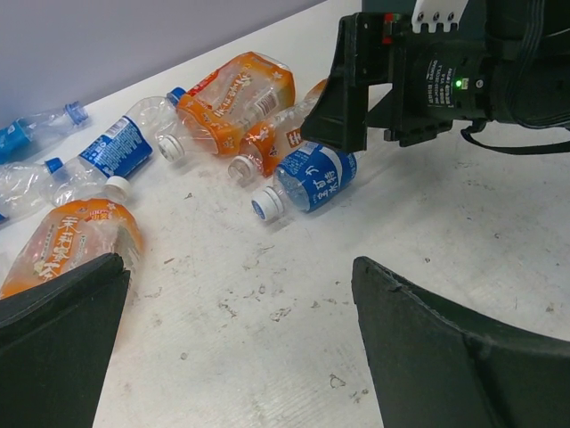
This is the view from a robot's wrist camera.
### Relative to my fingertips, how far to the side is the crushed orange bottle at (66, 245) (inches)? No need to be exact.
7 in to the left

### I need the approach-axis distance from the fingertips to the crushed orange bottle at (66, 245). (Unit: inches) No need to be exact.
~5 in

